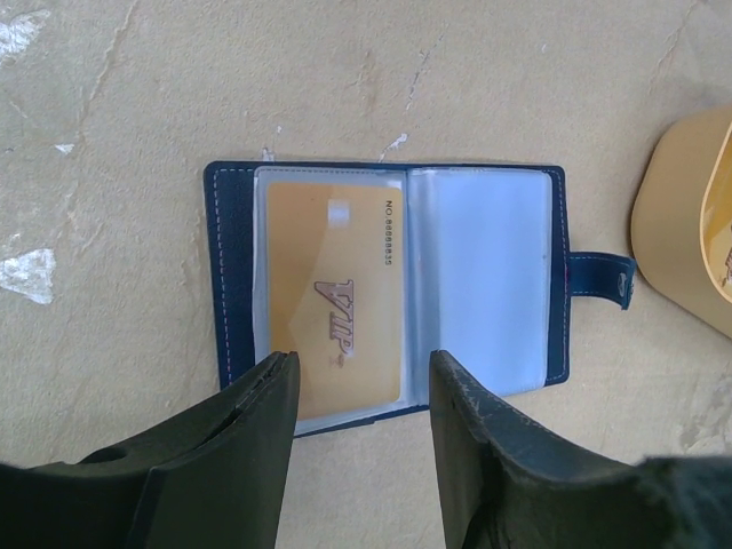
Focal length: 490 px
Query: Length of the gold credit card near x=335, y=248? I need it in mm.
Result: 85
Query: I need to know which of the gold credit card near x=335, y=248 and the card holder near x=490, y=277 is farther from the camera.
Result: card holder
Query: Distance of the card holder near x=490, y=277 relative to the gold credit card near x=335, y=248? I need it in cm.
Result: 6.8
